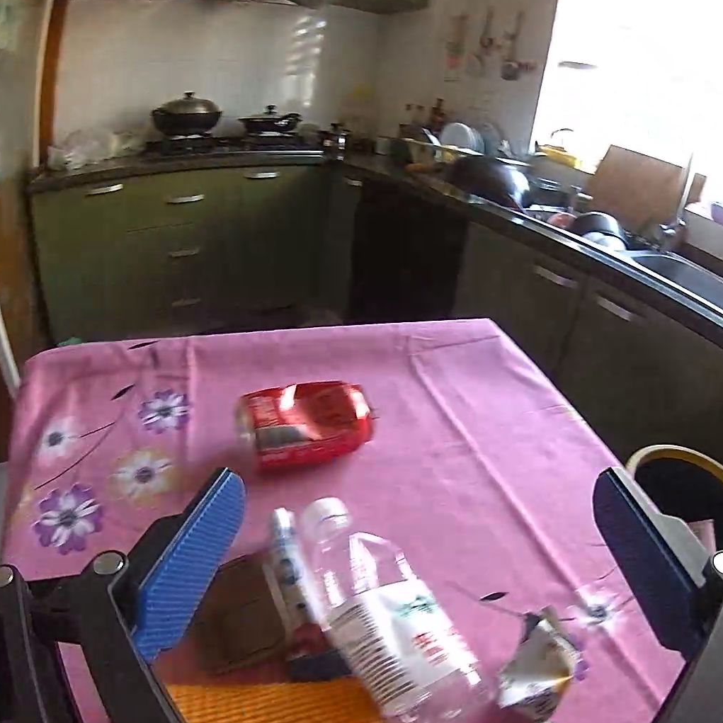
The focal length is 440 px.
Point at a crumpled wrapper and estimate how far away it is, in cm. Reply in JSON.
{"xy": [539, 673], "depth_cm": 19.8}
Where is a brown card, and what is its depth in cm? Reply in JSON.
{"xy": [241, 619], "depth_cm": 21.2}
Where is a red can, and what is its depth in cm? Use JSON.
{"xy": [309, 425], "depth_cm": 34.2}
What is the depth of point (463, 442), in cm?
42.5
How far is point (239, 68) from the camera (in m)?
1.661
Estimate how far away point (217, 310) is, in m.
1.723
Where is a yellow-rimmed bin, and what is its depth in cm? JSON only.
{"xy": [705, 492], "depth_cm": 51.3}
